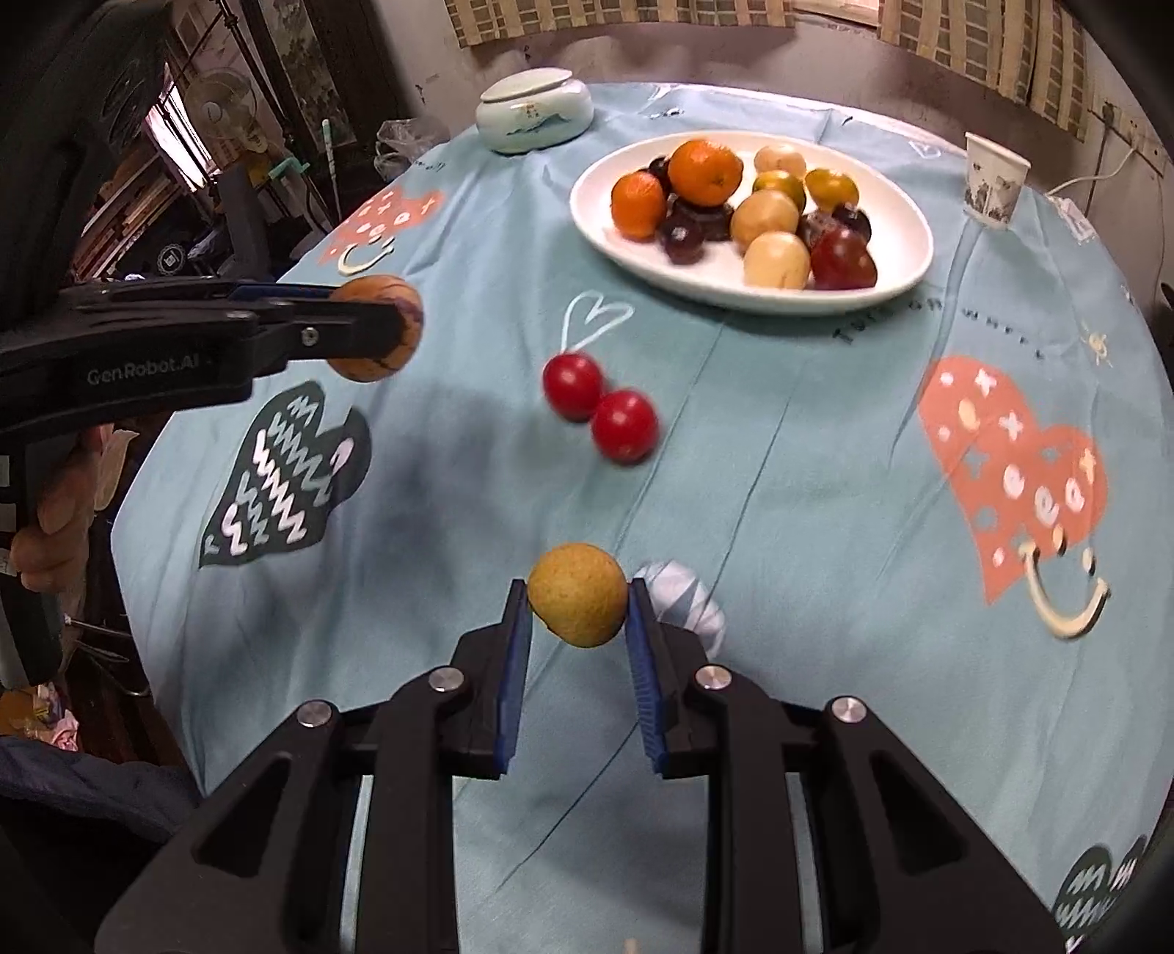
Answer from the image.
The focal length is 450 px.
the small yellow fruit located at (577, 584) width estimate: 2.3 cm
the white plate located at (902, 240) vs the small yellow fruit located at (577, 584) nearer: the small yellow fruit
